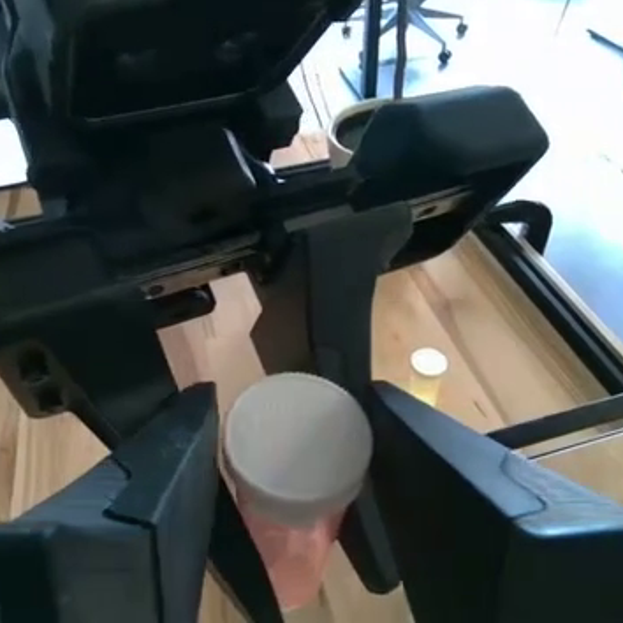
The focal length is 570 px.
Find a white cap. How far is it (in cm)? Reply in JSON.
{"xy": [298, 428], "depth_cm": 10.2}
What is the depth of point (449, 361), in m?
0.51
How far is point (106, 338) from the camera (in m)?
0.12
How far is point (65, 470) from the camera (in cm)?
46.3
